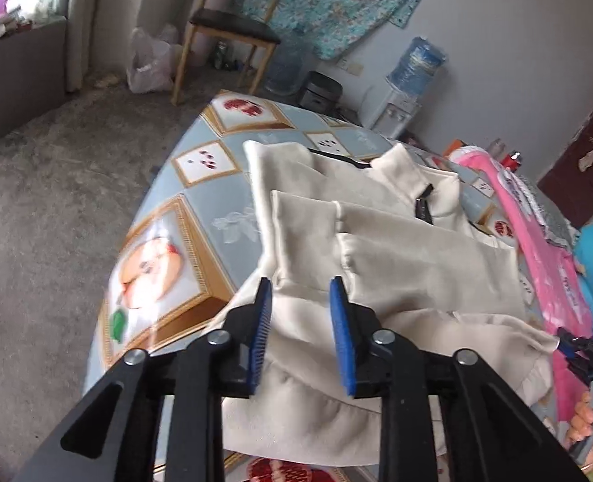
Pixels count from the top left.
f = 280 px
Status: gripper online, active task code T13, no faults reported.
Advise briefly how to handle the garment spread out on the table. Grip the fabric edge gently and avoid snagging the zip.
Quick one: depth of the glossy blue fruit-print cloth at (x=173, y=219)? Roughly is fine. Answer in a sentence. The depth of the glossy blue fruit-print cloth at (x=173, y=219) is 23 centimeters.
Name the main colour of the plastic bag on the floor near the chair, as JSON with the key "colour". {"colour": "white"}
Which one is more distant from the lens: the point at (x=344, y=441) or the point at (x=333, y=65)? Answer in a sentence. In terms of distance to the camera, between the point at (x=344, y=441) and the point at (x=333, y=65) the larger belongs to the point at (x=333, y=65).
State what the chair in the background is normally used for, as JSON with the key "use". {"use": "sitting on"}
Find the depth of the wooden chair at (x=232, y=21). Roughly is fine. Answer in a sentence. The range from the camera to the wooden chair at (x=232, y=21) is 93 centimeters.
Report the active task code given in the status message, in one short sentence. The active task code is T13.
